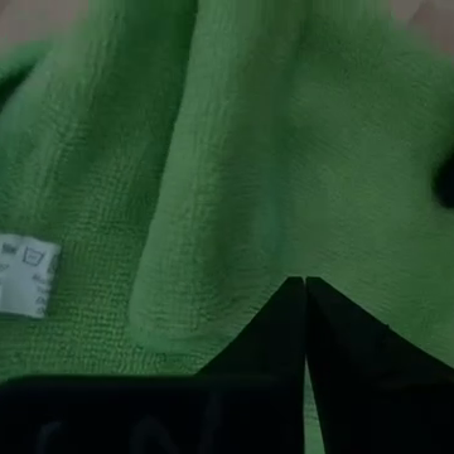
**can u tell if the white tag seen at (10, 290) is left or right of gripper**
Left.

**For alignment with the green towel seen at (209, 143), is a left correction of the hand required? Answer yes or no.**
Yes.

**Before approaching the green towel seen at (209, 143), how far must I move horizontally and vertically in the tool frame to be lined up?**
3 cm left, then 4 cm up.

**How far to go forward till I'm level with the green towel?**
~3 cm.

